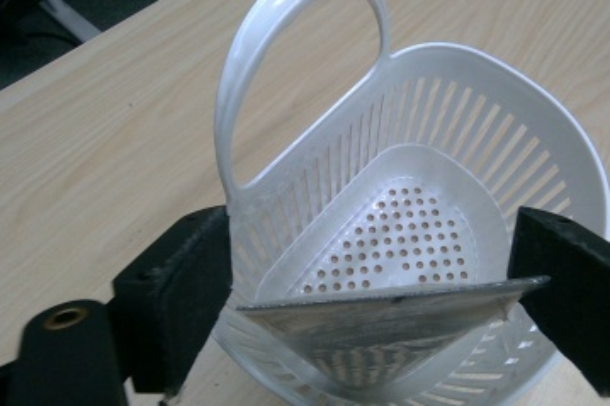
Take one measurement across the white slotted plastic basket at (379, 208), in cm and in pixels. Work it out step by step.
Real span: about 13.5 cm
Edges: (227, 200), (608, 203)
Span in the image = sqrt((608 - 227)^2 + (203 - 200)^2) = 381 px
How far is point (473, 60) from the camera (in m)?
0.168
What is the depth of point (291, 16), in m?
0.098
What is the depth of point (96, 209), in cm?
23.9
